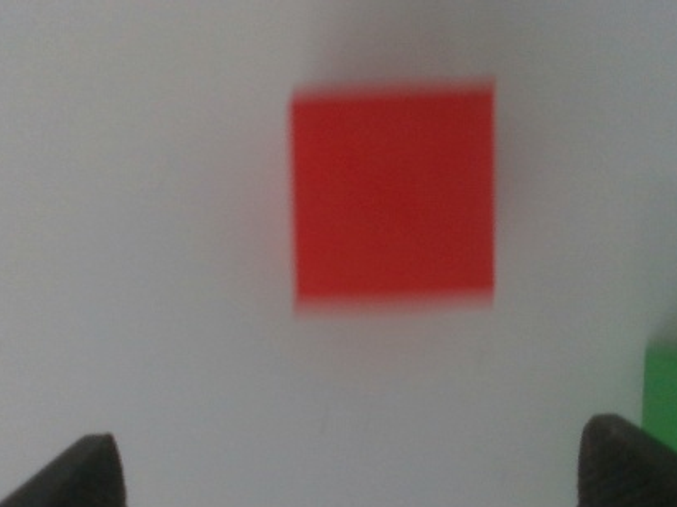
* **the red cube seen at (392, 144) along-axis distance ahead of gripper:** 79 millimetres
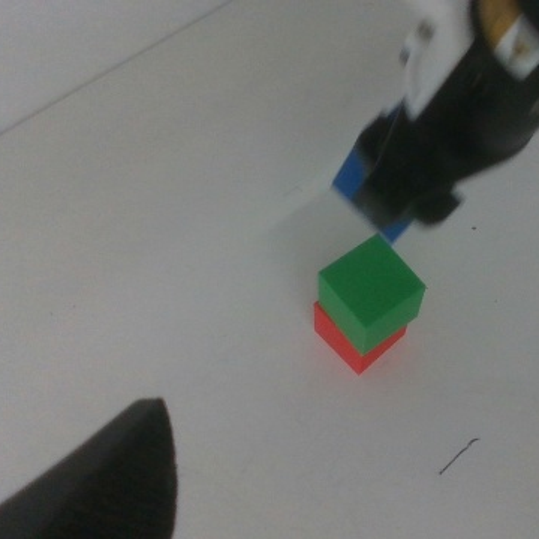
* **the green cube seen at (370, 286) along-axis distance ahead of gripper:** 282 millimetres
